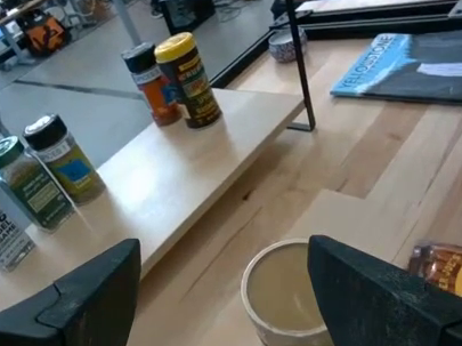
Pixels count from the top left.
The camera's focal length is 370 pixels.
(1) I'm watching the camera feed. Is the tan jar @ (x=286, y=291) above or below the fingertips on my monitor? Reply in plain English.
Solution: In the photo, the tan jar @ (x=286, y=291) is below the fingertips.
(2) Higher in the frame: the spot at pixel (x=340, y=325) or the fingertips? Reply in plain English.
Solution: In the frame, the fingertips appear higher than the spot at pixel (x=340, y=325).
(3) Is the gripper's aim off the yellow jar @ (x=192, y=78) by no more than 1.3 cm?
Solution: No.
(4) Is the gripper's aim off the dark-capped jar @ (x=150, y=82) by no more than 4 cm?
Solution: No.
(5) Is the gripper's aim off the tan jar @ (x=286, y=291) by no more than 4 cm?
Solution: No.
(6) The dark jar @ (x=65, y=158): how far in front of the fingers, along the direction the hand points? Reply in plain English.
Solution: Looking down the gripper's axis, the fingertips are behind the dark jar @ (x=65, y=158) by 29.9 cm.
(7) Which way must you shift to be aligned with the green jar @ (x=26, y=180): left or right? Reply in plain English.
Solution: Relative to my fingers, the green jar @ (x=26, y=180) is on my left.
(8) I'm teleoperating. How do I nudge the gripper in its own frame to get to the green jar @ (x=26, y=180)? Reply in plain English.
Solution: The fingertips will meet the green jar @ (x=26, y=180) after a gripper-frame move of 18.2 cm to the left, 7.0 cm down and 27.7 cm forward.
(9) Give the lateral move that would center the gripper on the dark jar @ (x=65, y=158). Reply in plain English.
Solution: To line the gripper up with the dark jar @ (x=65, y=158), it needs to move 14.5 cm to the left.
